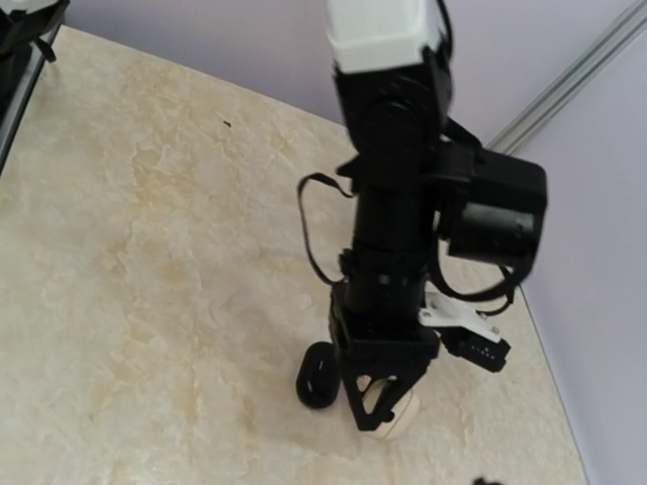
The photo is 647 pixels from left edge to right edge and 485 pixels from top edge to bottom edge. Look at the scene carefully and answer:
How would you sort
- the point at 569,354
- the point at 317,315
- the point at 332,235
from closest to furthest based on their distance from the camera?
the point at 317,315, the point at 332,235, the point at 569,354

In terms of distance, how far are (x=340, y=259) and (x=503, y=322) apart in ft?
1.354

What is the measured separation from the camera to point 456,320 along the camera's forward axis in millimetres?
375

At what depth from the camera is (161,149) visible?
0.533 metres

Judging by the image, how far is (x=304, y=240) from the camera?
0.569m

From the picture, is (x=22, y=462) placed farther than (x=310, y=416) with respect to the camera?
No

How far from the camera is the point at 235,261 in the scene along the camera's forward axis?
19.69 inches

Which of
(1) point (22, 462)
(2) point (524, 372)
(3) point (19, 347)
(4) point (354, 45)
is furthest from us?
(2) point (524, 372)

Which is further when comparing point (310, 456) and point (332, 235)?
point (332, 235)

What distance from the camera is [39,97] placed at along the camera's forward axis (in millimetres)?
482

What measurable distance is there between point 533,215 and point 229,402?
27.4 cm

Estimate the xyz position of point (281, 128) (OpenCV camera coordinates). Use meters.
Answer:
(-0.049, -0.151, 0.671)

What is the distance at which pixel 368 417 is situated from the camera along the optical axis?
15.42 inches

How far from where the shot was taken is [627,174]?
0.682 metres

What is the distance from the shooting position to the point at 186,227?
1.612 ft

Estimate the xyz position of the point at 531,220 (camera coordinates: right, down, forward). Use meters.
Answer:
(0.132, -0.014, 0.306)

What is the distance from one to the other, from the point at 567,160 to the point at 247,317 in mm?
599

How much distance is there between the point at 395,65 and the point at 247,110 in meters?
0.418

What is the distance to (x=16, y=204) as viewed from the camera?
0.403 m

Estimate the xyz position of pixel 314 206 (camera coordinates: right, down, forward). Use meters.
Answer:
(-0.004, -0.043, 0.614)

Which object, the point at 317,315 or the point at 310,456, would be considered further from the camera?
the point at 317,315

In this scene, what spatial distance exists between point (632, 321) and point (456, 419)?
30.3 centimetres

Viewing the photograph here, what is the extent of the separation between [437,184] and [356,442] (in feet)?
0.867
